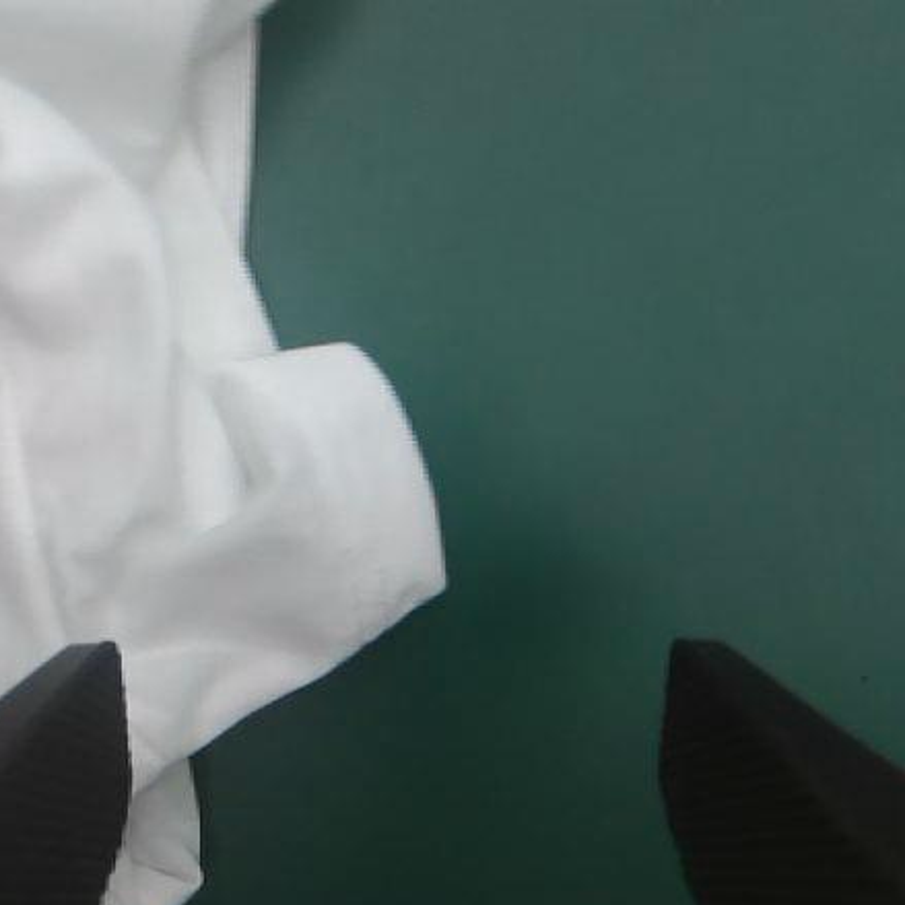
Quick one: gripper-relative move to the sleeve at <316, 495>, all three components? 1.3 cm to the left, 0.0 cm up and 6.5 cm forward
